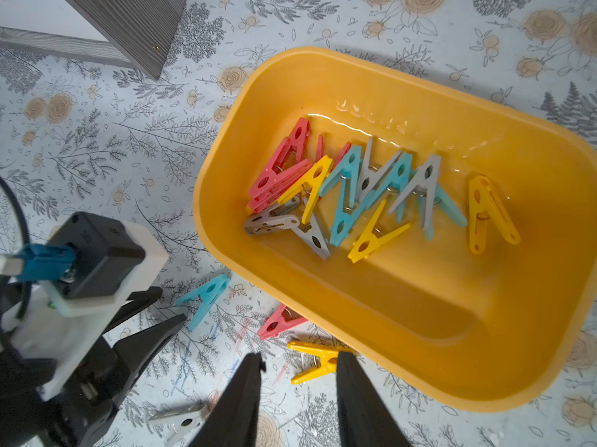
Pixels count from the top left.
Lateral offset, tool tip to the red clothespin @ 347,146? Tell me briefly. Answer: Estimate: 4.3 cm to the right.
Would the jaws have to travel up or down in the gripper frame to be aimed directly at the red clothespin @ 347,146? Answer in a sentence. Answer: Shift up.
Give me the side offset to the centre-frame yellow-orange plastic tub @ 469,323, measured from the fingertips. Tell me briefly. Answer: Close to 13.3 cm to the right.
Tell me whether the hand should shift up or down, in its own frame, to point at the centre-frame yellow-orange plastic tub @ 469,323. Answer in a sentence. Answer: Go down.
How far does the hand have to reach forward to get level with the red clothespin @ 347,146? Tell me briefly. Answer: Around 17.0 cm forward.
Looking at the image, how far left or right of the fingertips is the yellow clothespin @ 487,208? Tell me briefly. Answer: Probably 14.1 cm to the right.
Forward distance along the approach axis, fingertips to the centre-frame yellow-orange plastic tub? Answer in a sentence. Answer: The centre-frame yellow-orange plastic tub is 8.1 cm ahead.
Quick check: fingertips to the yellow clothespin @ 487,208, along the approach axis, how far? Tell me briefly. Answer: 11.3 cm forward.
